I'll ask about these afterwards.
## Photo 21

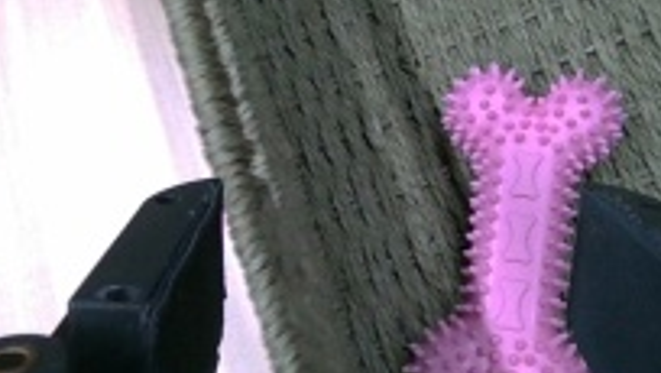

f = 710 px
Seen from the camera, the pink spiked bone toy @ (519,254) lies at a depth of 21.5 centimeters.
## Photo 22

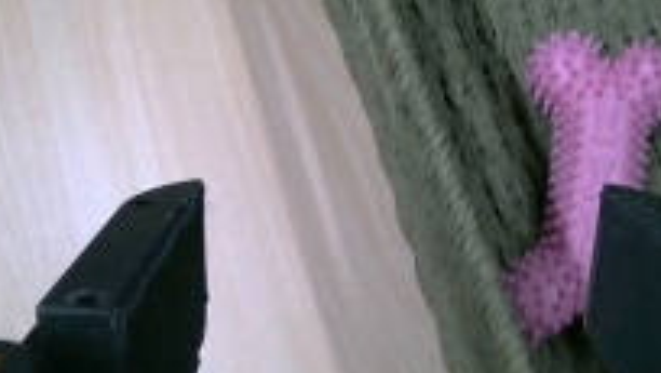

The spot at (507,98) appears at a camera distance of 28.5 centimeters.
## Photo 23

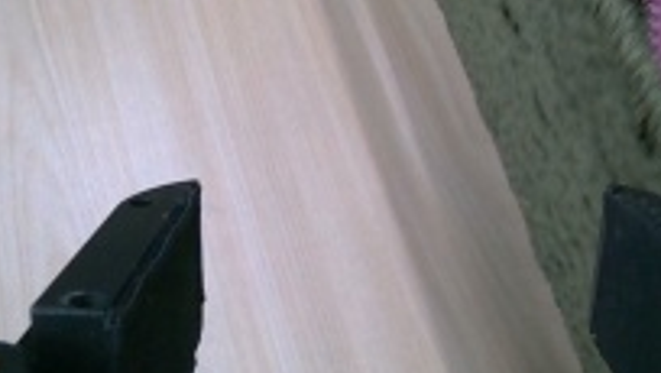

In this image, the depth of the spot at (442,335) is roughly 24.0 centimeters.
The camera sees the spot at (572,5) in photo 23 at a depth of 14.8 centimeters.
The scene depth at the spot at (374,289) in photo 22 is 27.6 centimeters.
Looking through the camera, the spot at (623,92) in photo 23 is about 13.8 centimeters away.
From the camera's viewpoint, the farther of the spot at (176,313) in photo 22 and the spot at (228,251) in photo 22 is the spot at (228,251) in photo 22.
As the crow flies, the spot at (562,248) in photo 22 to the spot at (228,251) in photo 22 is 12.9 centimeters.
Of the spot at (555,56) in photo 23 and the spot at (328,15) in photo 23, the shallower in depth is the spot at (555,56) in photo 23.
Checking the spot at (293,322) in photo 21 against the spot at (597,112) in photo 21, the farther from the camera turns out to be the spot at (597,112) in photo 21.
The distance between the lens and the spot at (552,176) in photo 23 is 19.6 centimeters.
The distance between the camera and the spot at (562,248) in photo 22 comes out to 24.2 centimeters.
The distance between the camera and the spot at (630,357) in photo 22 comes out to 9.0 centimeters.
